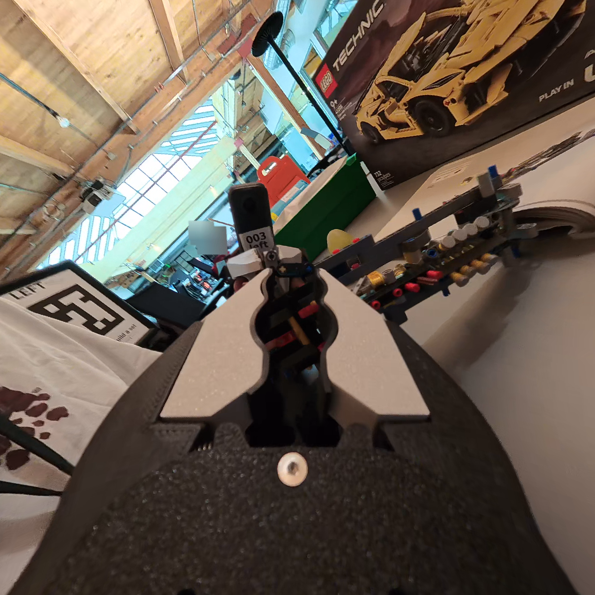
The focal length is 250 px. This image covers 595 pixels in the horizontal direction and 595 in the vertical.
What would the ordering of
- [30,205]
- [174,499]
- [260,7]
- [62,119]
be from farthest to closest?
[260,7] → [30,205] → [62,119] → [174,499]

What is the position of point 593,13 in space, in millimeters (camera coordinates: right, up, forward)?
(281, 269, 237)

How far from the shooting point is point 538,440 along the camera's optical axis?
117 mm

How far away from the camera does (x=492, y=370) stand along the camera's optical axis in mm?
152

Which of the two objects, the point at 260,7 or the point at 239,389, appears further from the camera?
the point at 260,7

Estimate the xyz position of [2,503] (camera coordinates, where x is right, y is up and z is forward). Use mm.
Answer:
(-192, -134, 162)

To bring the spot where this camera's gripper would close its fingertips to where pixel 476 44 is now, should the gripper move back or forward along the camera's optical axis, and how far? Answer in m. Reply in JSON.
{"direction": "forward", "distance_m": 0.150}

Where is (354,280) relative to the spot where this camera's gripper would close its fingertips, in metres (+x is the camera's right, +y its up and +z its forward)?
(0.037, -0.005, 0.006)

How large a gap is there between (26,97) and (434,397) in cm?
475.1

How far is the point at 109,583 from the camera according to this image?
0.04m

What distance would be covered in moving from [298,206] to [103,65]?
4557 mm

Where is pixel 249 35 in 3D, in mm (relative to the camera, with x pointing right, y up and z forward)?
(-853, 4637, 4418)

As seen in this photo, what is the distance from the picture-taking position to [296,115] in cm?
496.0

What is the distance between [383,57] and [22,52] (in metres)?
4.11

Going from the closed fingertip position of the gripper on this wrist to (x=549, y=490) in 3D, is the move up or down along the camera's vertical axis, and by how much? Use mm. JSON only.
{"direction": "down", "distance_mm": 96}

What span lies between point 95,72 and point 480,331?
4951mm

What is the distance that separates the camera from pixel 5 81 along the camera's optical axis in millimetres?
2525

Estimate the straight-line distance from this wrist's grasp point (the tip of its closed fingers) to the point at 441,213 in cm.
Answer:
9.9

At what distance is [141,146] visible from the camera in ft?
14.18

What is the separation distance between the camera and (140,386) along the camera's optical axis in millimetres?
70

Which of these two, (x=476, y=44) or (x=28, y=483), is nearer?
(x=28, y=483)

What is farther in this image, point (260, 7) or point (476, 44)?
point (260, 7)

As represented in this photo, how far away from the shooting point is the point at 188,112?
172.09 inches

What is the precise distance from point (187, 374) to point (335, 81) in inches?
22.39

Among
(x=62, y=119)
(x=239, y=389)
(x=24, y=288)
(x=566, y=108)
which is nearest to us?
(x=239, y=389)

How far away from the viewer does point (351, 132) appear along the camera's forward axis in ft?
1.65

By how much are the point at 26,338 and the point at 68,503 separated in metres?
0.32
